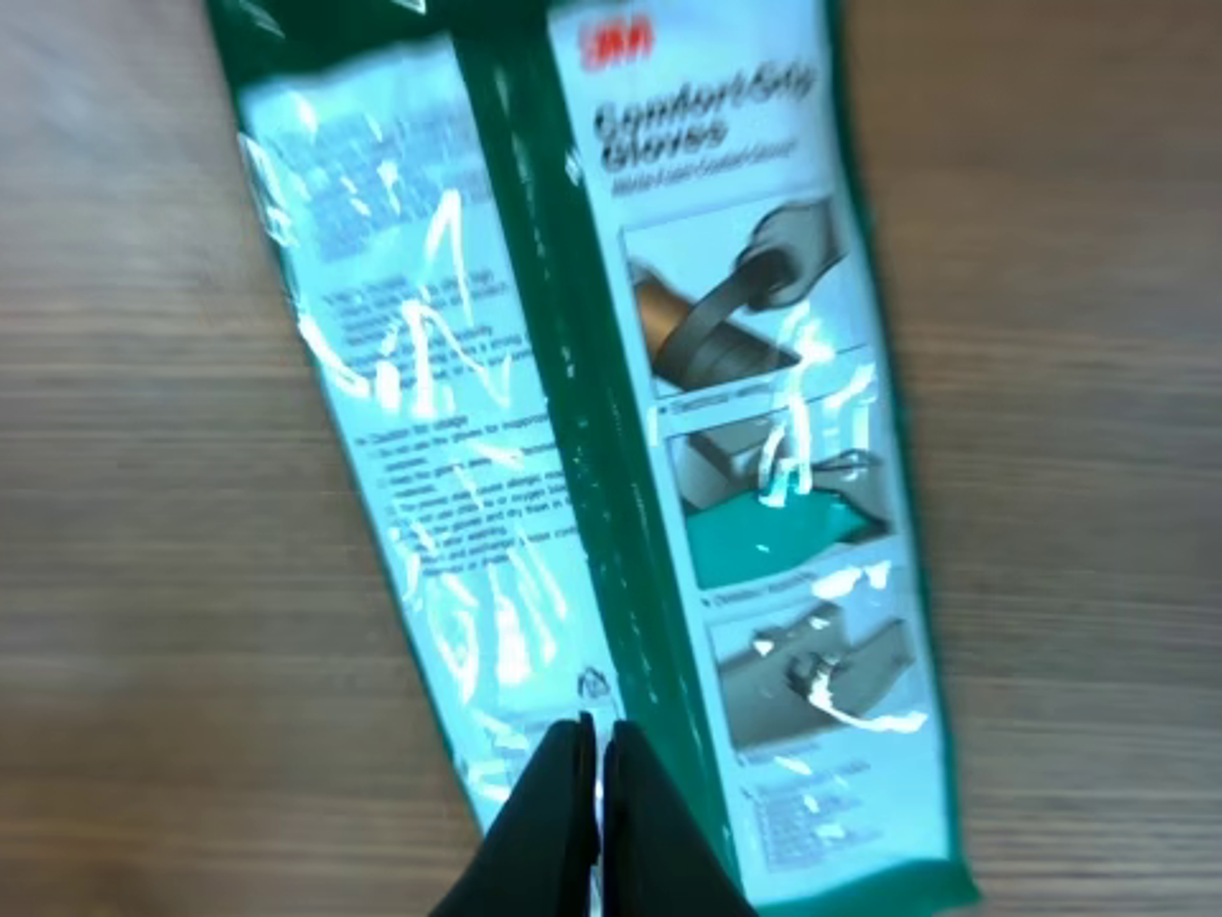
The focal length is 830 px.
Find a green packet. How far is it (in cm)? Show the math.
Position in the image: (558, 194)
Endpoints: (359, 489), (897, 406)
Size in the image = √((897 - 359)² + (489 - 406)²) = 544 px
Physical size ≈ 14.1 cm
Distance from the camera = focal length × physical size / size in the image = 830 × 14.1 / 544 = 21.5 cm
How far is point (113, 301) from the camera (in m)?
0.207
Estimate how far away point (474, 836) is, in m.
0.244
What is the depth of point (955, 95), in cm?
19.5
